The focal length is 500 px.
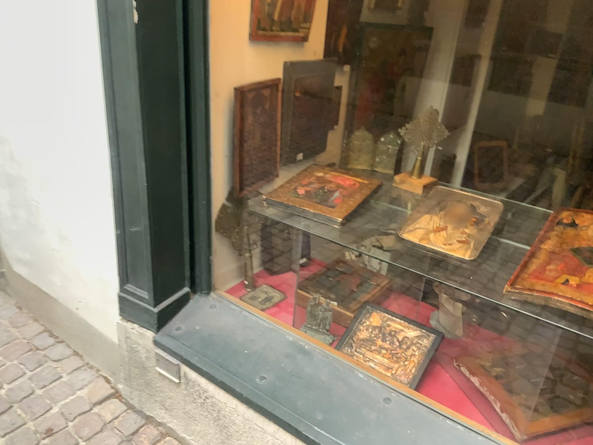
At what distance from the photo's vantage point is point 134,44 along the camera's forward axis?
131 centimetres

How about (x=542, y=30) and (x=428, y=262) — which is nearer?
(x=542, y=30)

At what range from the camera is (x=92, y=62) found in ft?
4.88

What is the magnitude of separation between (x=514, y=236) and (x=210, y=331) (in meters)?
0.98

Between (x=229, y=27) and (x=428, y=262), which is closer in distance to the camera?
(x=428, y=262)

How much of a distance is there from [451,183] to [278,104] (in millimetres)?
775

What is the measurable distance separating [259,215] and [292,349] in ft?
1.74

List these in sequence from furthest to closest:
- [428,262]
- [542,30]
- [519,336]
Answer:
[428,262] → [519,336] → [542,30]

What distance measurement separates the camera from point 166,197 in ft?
4.92

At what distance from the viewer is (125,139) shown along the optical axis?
1.48m

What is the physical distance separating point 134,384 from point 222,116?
3.47 feet

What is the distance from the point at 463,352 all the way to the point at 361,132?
799 millimetres

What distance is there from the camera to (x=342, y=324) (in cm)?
163

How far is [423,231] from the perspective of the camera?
4.60ft

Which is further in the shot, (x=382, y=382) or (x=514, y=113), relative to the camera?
(x=382, y=382)

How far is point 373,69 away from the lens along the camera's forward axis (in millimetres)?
1152

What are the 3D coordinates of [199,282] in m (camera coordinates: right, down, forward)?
(-0.33, 0.21, 1.74)

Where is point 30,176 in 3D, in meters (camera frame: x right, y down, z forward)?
(-1.05, -0.19, 1.98)

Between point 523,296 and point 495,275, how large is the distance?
103 mm

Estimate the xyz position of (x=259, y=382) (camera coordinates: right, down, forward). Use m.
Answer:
(-0.09, 0.46, 1.44)

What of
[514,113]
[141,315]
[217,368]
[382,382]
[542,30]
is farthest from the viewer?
[141,315]

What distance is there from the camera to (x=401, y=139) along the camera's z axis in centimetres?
117

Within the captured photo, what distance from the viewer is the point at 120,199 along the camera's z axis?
1586 millimetres
